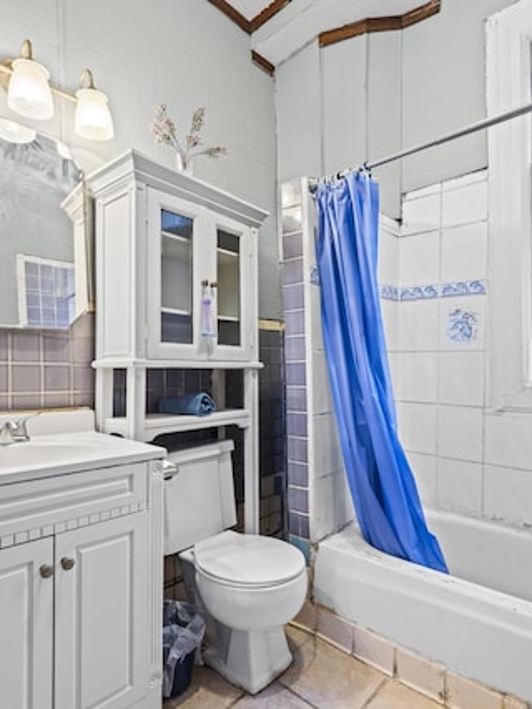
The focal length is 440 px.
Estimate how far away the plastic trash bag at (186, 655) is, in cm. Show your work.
Endpoints: (179, 600), (179, 697)
Real span: about 32.2 cm
Apparent span = 697 - 600 = 97 px
Depth = focal length * real span / apparent span = 440 * 32.2 / 97 = 146.1 cm
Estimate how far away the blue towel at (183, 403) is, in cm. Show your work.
Endpoints: (157, 411), (214, 401)
Real span: about 22.6 cm
Apparent span = sqrt((214 - 157)^2 + (411 - 401)^2) = 58 px
Depth = focal length * real span / apparent span = 440 * 22.6 / 58 = 171.4 cm
